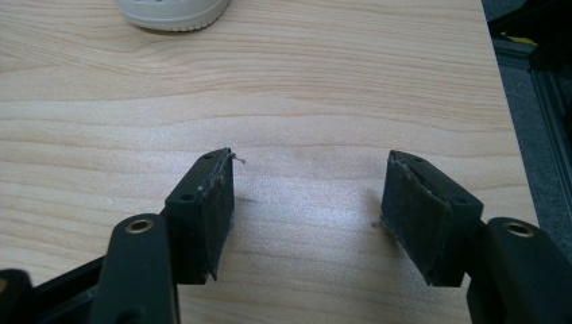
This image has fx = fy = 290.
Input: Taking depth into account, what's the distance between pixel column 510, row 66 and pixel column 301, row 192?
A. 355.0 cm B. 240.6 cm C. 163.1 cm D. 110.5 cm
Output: D
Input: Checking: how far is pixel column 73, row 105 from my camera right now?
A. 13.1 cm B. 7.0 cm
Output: A
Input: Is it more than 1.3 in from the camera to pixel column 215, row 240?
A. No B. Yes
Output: B
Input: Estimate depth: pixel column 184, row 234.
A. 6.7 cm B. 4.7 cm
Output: A
